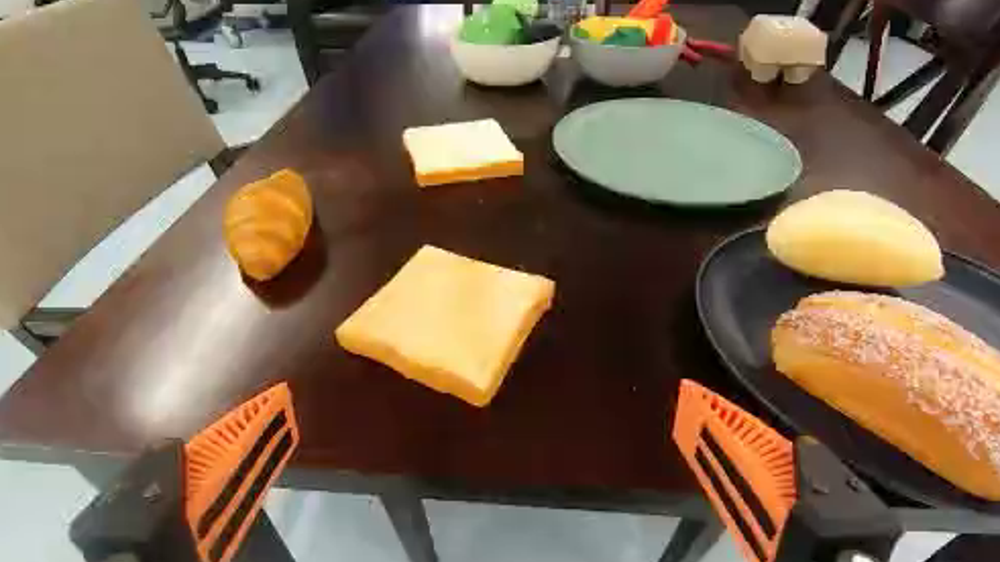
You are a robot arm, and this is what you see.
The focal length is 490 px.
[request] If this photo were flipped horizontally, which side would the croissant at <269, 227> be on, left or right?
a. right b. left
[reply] a.
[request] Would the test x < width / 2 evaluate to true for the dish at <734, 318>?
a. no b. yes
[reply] a.
